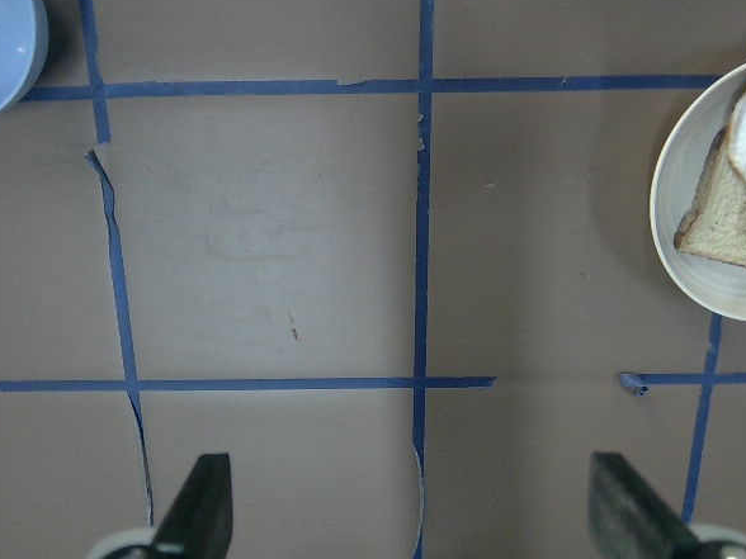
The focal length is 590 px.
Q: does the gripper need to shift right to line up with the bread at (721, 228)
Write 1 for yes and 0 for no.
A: 1
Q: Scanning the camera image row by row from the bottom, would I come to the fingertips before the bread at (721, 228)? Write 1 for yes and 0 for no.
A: 1.
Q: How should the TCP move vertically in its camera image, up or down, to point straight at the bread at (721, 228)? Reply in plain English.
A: Up from the camera's view.
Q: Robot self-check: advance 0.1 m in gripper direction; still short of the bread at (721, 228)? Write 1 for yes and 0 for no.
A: 1
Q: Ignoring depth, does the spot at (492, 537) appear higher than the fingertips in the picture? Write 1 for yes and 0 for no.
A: 0.
